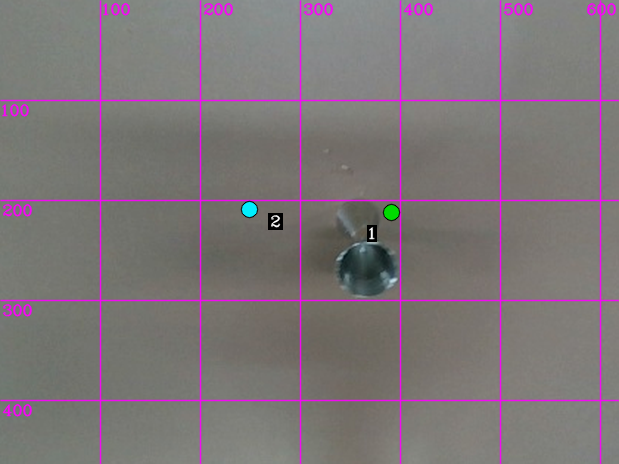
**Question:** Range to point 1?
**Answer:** 21.4 in.

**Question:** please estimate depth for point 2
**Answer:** 21.4 in.

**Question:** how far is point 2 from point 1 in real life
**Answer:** 5.2 in.

